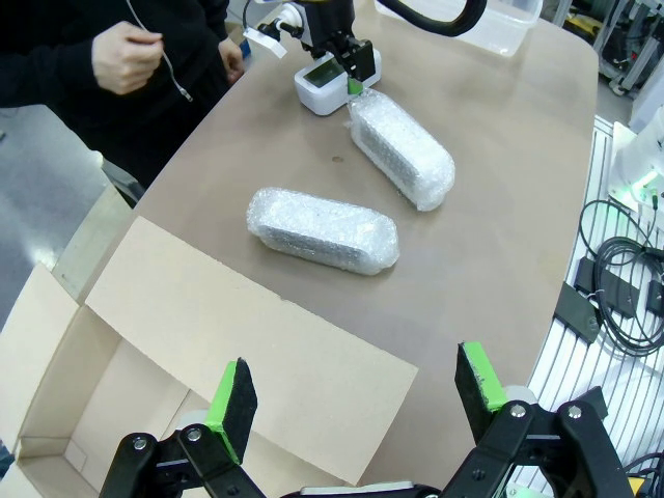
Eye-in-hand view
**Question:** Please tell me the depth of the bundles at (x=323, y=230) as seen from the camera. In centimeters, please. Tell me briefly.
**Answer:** Estimated at 40.1 centimeters.

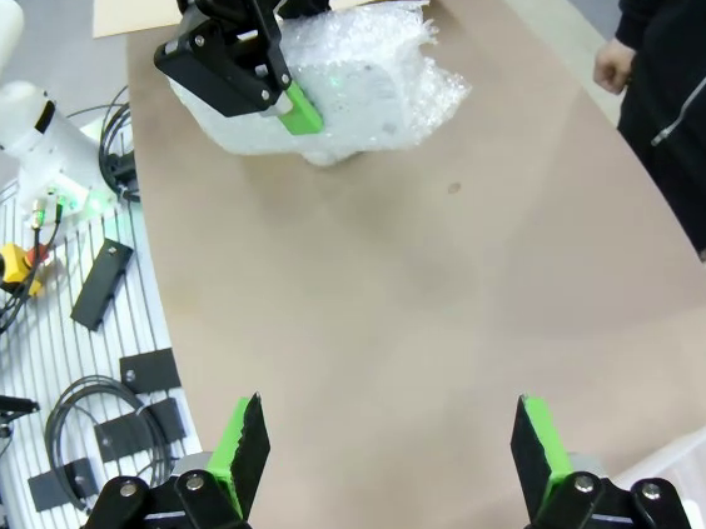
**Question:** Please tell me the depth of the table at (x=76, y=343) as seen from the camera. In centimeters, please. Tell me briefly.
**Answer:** Estimated at 64.3 centimeters.

